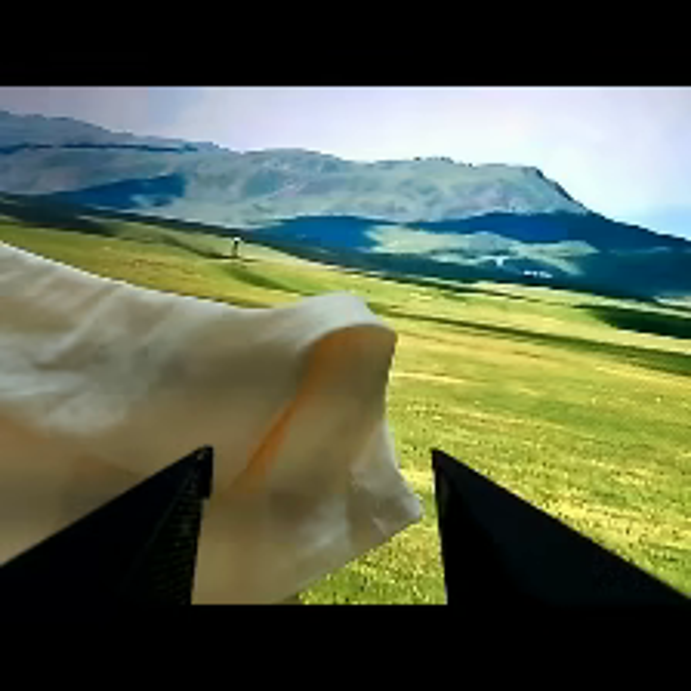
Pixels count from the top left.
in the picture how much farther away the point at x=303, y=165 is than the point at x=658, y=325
6.8 centimeters.
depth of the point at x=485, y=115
45.9 centimeters.
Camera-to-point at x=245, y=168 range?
50.1 centimeters.
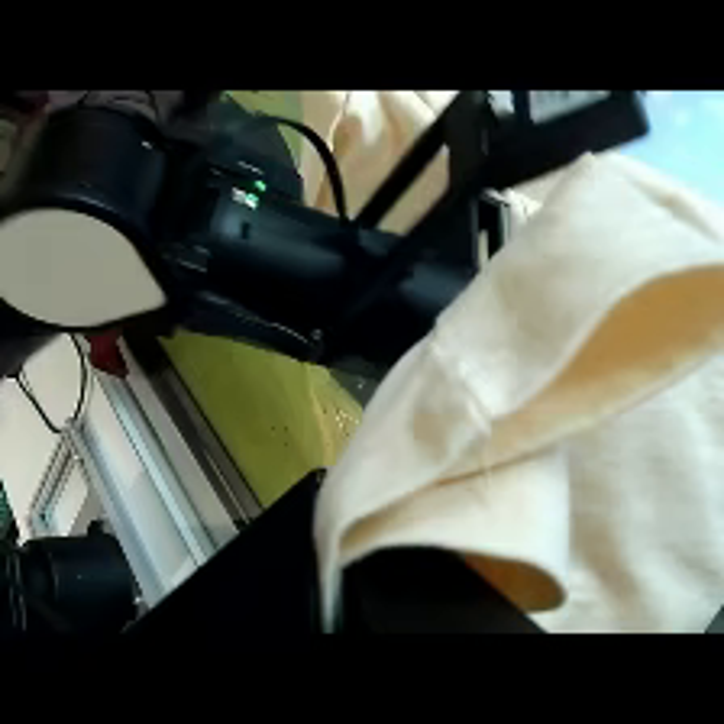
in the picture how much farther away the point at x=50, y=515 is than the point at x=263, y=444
29.4 centimeters.
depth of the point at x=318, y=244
30.5 centimeters.
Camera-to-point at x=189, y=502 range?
67.0 centimeters.
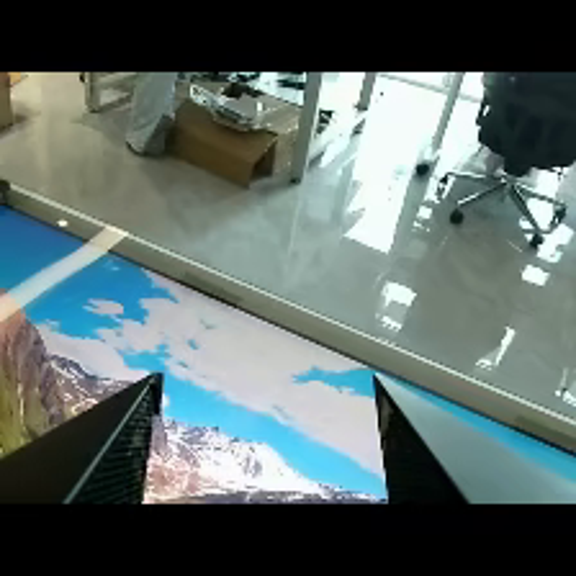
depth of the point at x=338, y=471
97.6 centimeters.
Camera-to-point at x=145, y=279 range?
129.2 centimeters.
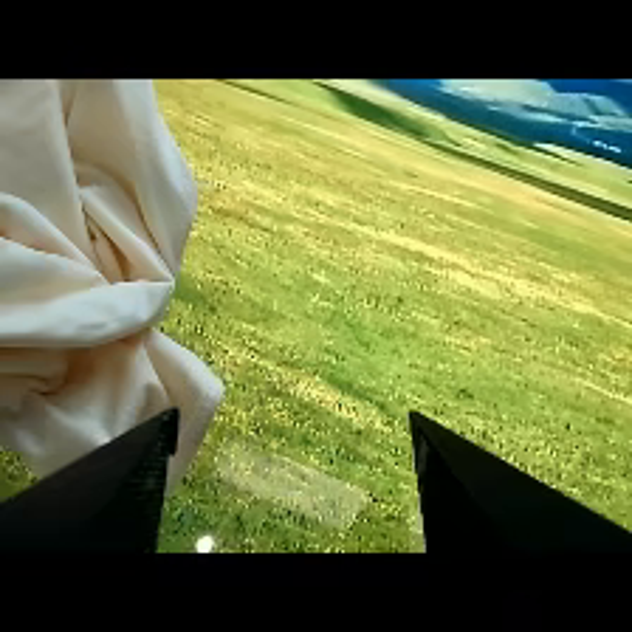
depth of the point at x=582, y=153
38.9 centimeters.
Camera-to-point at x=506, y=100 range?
39.8 centimeters.
